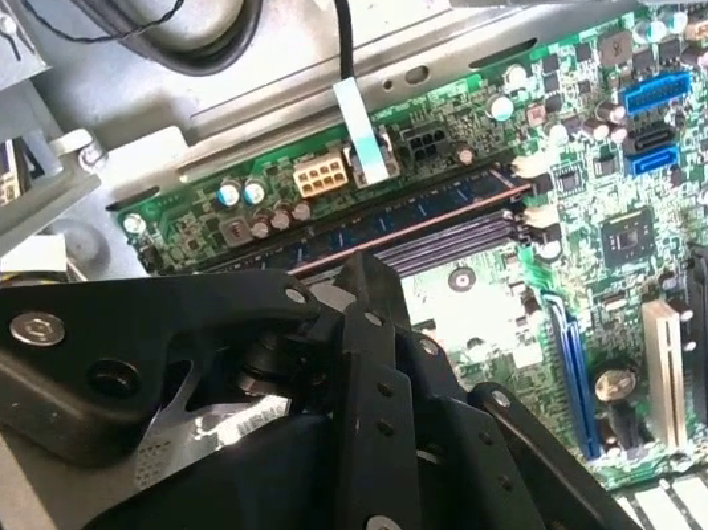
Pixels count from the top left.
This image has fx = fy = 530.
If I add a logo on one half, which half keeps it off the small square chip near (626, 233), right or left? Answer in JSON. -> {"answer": "left"}
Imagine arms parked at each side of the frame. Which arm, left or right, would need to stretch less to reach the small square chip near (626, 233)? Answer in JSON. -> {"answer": "right"}
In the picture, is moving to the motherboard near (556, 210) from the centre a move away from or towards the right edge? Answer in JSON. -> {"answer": "towards"}
